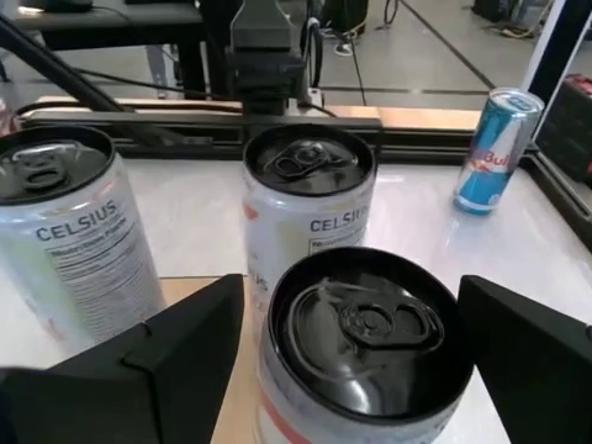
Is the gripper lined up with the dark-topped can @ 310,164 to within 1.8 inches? Yes
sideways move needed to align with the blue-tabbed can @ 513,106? 7.2 inches to the right
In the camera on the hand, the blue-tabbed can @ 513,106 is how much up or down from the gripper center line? 1.0 inches up
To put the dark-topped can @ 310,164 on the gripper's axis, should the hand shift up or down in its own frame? Up
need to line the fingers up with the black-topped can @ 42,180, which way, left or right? Left
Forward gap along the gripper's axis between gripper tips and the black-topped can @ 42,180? Around 1.9 inches
